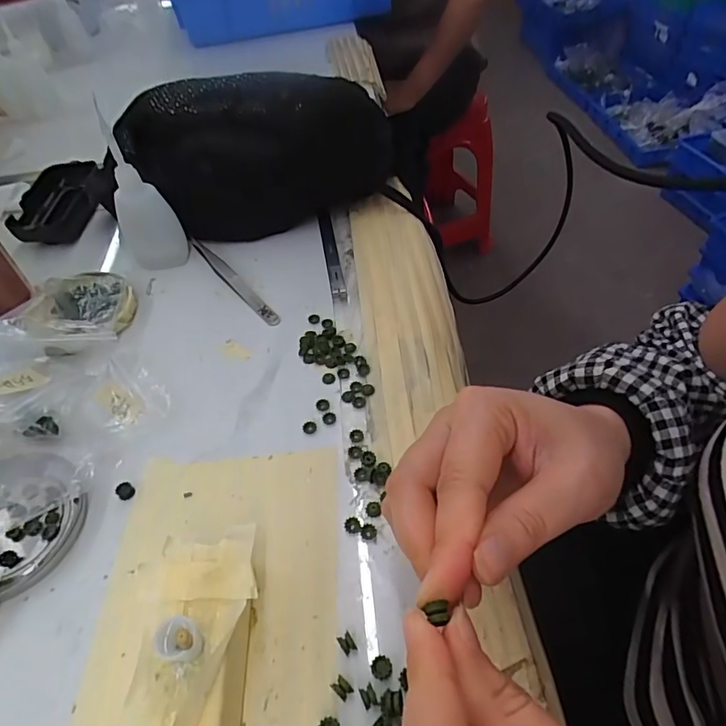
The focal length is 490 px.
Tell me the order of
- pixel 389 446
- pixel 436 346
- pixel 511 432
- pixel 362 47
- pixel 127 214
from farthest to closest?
pixel 362 47
pixel 127 214
pixel 436 346
pixel 389 446
pixel 511 432

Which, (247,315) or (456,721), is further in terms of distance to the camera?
(247,315)

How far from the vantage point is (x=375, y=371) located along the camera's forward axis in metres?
0.31

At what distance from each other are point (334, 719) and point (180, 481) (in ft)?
0.46

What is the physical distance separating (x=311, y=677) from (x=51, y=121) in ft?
2.36

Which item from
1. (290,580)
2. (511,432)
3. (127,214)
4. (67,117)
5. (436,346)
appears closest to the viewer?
(511,432)

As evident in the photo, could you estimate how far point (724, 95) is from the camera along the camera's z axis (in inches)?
73.28

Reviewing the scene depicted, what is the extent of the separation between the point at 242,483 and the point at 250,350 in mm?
99

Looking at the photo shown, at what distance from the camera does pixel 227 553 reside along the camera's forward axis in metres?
0.21

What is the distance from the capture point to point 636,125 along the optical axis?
2.06 metres

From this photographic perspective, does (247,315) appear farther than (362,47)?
No

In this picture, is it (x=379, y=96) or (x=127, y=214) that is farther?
(x=379, y=96)

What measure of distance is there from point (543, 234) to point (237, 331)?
151.6cm

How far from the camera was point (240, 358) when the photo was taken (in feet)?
1.07

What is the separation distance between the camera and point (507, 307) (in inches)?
65.25

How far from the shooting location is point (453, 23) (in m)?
0.90

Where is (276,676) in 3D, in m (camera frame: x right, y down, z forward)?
(-0.037, 0.134, 0.208)

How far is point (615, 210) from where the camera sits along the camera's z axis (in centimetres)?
153.1

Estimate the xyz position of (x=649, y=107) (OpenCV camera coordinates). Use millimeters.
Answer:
(1244, -1110, 2111)

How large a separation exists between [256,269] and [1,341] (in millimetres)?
174

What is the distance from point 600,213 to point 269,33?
1.15 meters

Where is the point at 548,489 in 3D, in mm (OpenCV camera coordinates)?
(69, 47, 180)

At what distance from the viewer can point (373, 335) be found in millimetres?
328
